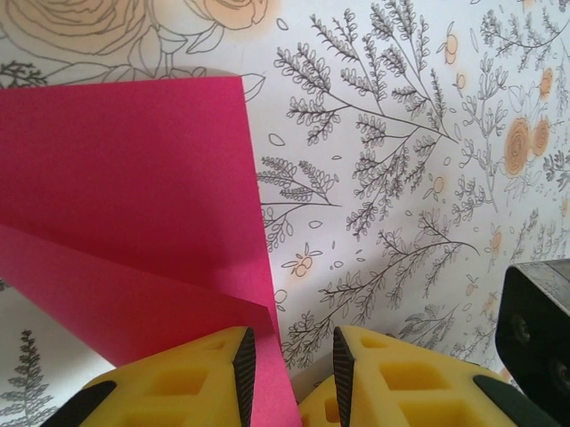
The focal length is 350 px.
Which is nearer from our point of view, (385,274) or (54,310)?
(54,310)

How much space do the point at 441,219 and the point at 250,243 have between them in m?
0.123

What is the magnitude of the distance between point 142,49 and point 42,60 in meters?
0.023

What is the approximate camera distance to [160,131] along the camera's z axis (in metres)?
0.093

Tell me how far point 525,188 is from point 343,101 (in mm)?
201

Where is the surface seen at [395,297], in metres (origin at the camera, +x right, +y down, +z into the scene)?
(0.056, 0.043, 0.179)

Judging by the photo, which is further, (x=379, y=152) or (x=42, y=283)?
(x=379, y=152)

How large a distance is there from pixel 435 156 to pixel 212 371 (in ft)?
0.508

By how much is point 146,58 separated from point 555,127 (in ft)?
1.016

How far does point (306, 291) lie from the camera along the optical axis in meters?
0.140

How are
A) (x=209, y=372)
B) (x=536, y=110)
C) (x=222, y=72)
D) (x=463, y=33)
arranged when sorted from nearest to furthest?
(x=209, y=372) → (x=222, y=72) → (x=463, y=33) → (x=536, y=110)

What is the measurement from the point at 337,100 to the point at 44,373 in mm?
125

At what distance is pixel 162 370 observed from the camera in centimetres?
6.9

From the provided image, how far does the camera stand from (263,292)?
0.413ft

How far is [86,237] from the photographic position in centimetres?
8.7

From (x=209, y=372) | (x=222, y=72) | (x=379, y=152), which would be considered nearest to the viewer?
(x=209, y=372)

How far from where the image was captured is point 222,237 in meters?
0.110

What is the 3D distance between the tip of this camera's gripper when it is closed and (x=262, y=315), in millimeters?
28

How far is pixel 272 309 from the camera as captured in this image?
0.130m

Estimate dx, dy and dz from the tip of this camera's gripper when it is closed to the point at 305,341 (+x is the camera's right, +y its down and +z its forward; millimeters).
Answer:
(6, 19, 51)

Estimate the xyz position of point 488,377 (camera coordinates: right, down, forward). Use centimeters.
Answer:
(3.7, 3.0, 6.3)

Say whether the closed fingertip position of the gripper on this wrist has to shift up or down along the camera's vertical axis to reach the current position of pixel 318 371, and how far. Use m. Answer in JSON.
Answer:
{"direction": "down", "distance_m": 0.035}

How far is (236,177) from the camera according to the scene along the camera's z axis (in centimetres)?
11.0

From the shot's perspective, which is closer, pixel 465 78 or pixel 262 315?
pixel 262 315

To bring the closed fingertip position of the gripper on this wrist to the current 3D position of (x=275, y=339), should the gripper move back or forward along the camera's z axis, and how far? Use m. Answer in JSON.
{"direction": "forward", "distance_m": 0.032}

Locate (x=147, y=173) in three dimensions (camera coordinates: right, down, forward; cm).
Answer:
(-3.8, -1.1, 9.3)

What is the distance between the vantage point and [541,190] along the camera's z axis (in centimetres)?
27.8
